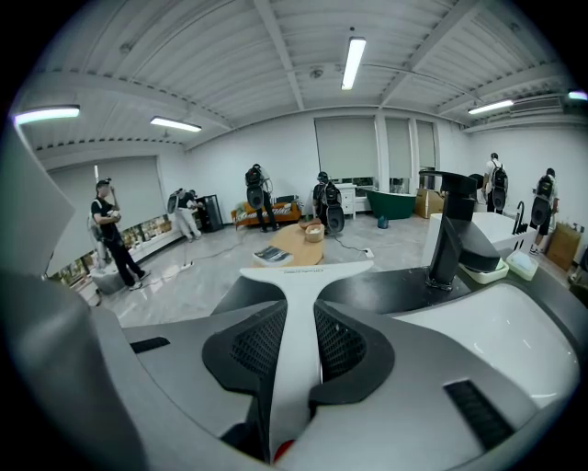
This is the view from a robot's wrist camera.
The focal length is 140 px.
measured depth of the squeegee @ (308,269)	13 cm
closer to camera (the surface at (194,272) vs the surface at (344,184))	The surface at (194,272)
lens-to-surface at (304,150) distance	309 cm
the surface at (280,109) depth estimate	262 cm
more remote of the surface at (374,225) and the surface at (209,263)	The surface at (374,225)
